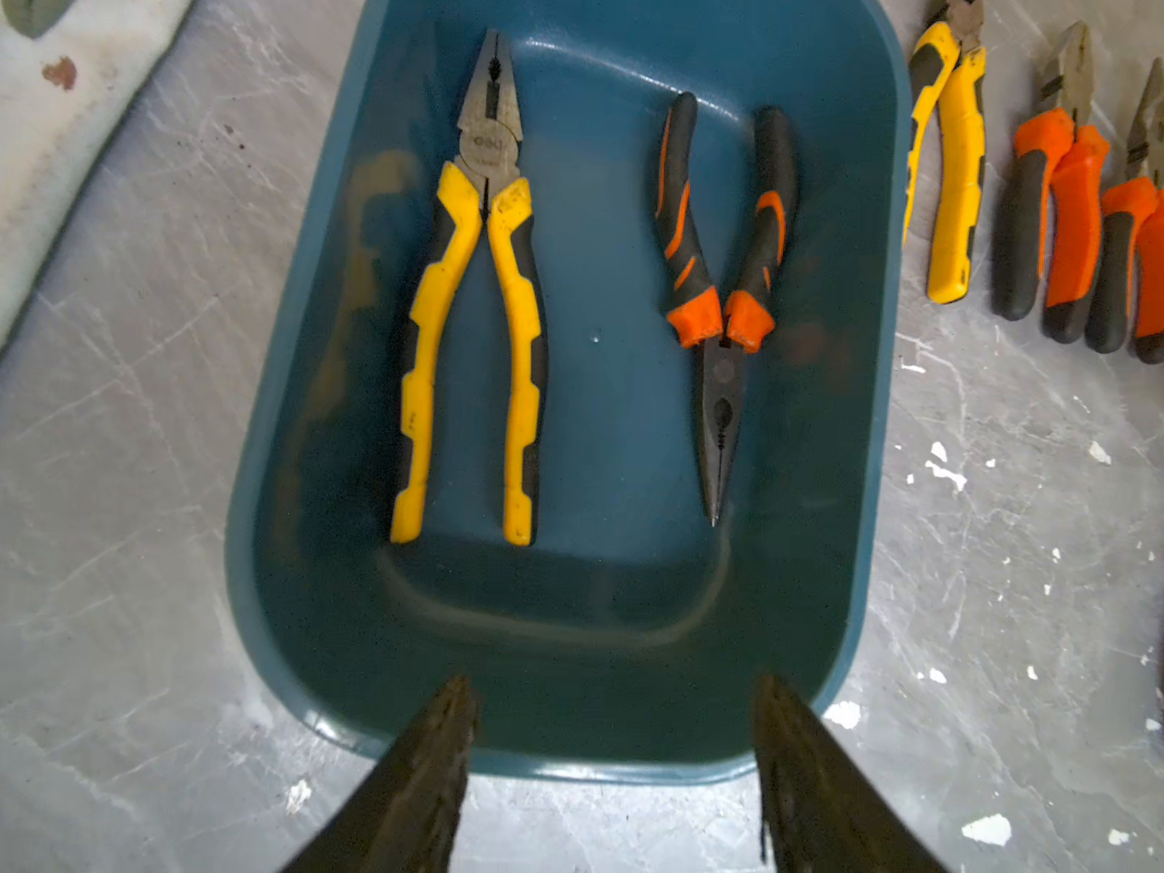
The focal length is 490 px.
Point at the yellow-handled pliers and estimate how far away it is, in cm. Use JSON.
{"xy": [484, 188], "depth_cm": 17.6}
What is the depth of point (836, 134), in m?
0.189
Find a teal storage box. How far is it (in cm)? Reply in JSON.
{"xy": [611, 634], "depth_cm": 18.2}
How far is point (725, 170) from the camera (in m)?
0.216
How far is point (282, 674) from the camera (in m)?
0.104
